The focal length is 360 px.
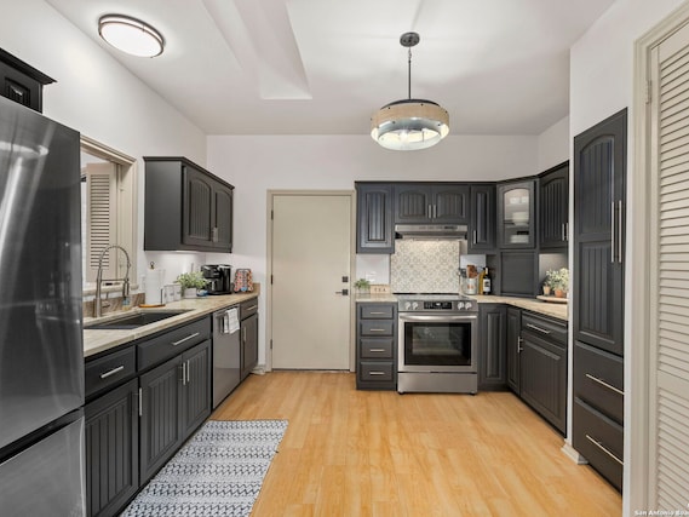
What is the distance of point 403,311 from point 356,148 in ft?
6.50

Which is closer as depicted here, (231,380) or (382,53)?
(382,53)

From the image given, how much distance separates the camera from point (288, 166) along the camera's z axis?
168 inches

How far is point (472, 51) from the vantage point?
8.14 ft

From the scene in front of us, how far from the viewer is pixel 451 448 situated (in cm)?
247

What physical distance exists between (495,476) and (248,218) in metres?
3.41

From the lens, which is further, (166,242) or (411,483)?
(166,242)

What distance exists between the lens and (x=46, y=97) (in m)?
2.06

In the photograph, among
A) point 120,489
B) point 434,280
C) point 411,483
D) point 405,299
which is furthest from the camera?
point 434,280

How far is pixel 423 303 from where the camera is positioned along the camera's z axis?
11.5ft

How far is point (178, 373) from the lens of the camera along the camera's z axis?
7.61 ft

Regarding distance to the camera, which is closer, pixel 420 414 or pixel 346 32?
pixel 346 32

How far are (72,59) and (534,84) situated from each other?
332 centimetres

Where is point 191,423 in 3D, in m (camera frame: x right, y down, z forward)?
(-1.05, 1.14, 2.53)

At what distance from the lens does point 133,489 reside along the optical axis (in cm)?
187

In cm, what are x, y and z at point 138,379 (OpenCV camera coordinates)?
(-106, 62, 189)

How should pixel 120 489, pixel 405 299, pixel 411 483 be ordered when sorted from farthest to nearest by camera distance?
pixel 405 299, pixel 411 483, pixel 120 489

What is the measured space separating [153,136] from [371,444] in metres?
3.05

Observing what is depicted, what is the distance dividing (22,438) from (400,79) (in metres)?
3.01

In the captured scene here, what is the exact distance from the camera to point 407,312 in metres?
3.52

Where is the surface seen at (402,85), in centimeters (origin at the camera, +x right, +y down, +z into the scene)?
(48, -143, 298)

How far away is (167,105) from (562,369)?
3969 mm

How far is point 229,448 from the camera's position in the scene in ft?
8.13
